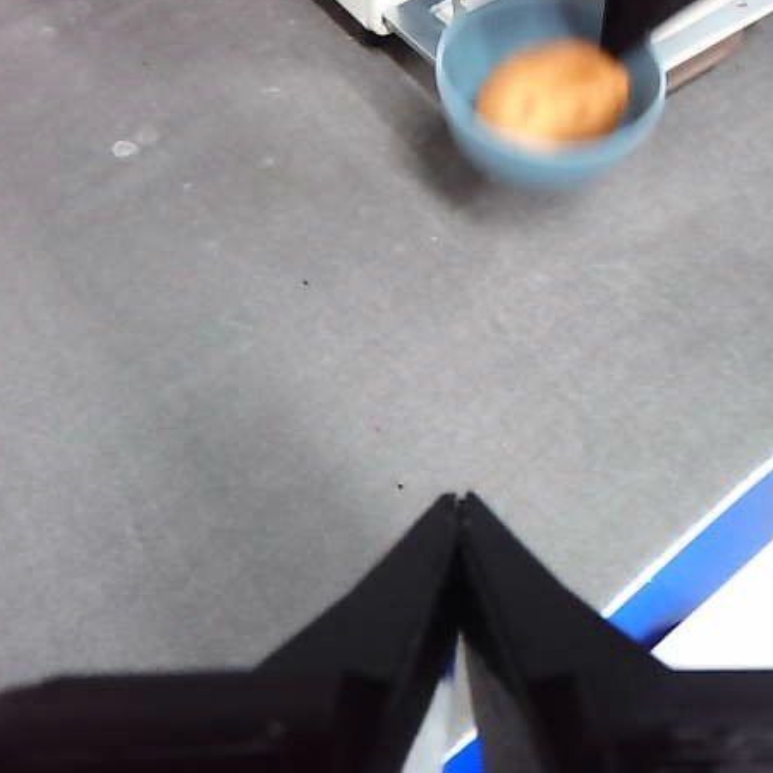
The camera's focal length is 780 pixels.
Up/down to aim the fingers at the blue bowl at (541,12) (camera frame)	up
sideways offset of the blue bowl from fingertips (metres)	right 0.049
